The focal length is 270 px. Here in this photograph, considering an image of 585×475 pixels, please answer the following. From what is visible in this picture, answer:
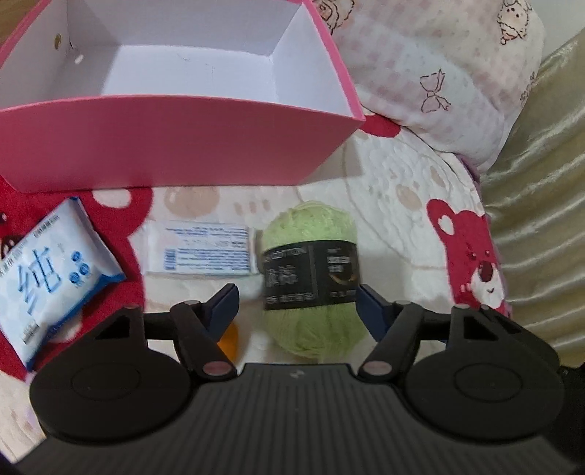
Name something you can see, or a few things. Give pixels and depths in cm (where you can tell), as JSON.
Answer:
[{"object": "pink-checked pillow", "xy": [439, 73], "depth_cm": 31.7}, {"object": "gold curtain", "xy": [541, 183]}, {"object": "flat white pack", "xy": [201, 252], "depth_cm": 19.1}, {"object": "white quilted blanket", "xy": [395, 190], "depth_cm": 32.8}, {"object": "pink box", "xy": [176, 146], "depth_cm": 16.2}]

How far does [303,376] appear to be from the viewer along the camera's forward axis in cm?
5.9

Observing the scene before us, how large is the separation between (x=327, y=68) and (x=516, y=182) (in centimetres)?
74.5

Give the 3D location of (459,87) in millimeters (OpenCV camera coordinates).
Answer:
(256, -215, 330)

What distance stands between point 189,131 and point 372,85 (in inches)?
11.64

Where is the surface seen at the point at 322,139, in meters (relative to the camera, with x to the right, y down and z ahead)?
(0.020, -0.064, 0.194)

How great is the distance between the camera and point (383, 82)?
33.4 centimetres

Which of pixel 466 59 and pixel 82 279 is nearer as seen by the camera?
pixel 82 279

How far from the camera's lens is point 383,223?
0.979 feet

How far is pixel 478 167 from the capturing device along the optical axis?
44.6 centimetres

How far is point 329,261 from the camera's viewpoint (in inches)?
6.83

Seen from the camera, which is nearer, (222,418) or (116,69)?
(222,418)

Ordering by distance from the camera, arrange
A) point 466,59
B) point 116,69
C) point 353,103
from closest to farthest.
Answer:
point 353,103, point 116,69, point 466,59

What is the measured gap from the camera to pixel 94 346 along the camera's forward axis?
58 millimetres

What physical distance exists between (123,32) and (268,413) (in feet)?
1.204

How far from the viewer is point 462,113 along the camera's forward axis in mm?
353

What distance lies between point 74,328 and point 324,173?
0.277 meters

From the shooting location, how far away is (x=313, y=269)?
0.170 m
